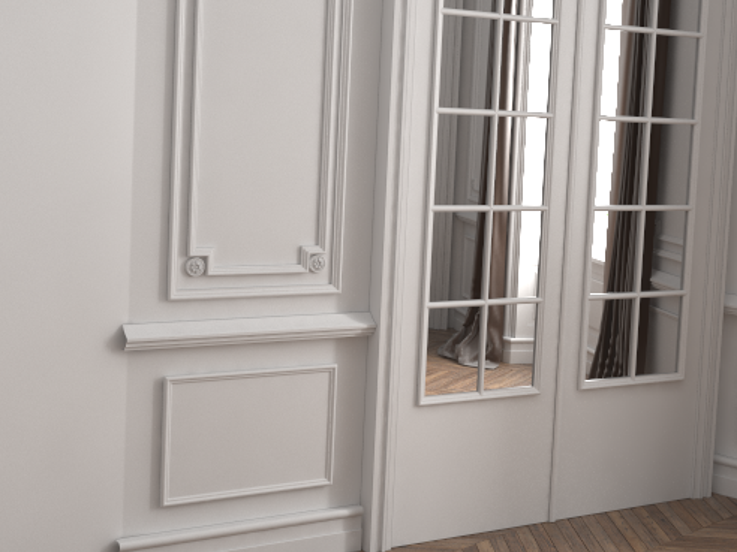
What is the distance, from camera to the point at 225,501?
434 cm

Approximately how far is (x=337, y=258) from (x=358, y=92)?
55 cm

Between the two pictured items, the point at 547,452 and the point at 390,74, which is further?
the point at 547,452

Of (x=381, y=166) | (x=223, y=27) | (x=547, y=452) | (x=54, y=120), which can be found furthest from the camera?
(x=547, y=452)

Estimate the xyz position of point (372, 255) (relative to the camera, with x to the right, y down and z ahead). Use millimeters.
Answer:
(15, -71, 4456)

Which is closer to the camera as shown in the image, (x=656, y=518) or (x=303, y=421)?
(x=303, y=421)

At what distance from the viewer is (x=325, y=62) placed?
4.27 meters

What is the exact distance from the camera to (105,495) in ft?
13.5

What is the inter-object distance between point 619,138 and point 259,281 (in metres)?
1.49

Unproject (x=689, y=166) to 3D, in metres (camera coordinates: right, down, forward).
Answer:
(1.24, -0.42, 5.03)

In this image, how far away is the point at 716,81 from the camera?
5.03 m

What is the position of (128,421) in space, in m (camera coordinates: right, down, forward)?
(-0.73, 0.44, 4.14)

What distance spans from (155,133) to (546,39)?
1.45 metres

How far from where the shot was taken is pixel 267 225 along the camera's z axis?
4266 millimetres

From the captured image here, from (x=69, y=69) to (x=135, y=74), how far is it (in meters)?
0.22

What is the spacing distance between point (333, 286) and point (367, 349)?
0.86ft

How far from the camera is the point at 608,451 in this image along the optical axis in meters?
5.02

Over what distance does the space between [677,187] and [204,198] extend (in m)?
1.90

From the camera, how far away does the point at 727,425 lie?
5309 mm

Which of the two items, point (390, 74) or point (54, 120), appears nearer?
point (54, 120)

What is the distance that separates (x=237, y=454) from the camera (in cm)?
432

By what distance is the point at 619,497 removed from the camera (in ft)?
16.6

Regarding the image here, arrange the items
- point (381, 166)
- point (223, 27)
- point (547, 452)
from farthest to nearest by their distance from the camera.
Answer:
point (547, 452), point (381, 166), point (223, 27)
